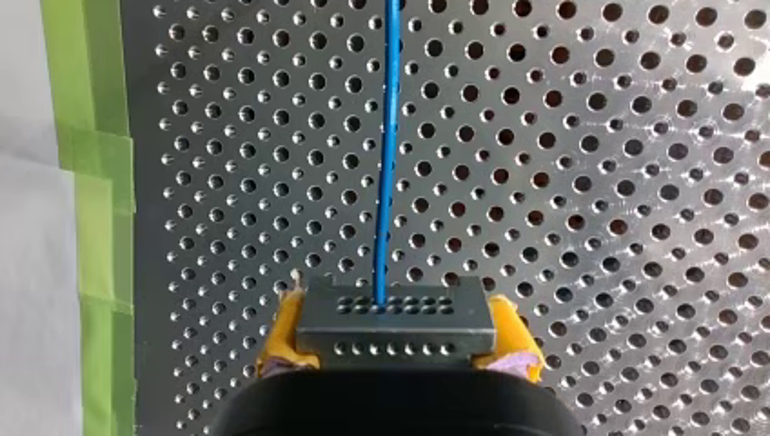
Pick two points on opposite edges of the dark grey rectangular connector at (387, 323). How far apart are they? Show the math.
Physical span ≈ 4.0 cm
Edges: (298, 323), (493, 323)
Span in pixels = 493 - 298 = 195 px
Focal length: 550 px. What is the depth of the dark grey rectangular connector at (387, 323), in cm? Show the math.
Depth = focal length × physical span / span in pixels = 550 × 4.0 / 195 = 11.3 cm
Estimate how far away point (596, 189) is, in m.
0.274
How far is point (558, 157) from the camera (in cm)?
27.3
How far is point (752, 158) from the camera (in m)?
0.256
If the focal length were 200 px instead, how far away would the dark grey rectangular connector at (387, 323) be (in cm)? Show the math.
Depth = focal length × physical span / span in pixels = 200 × 4.0 / 195 = 4.1 cm
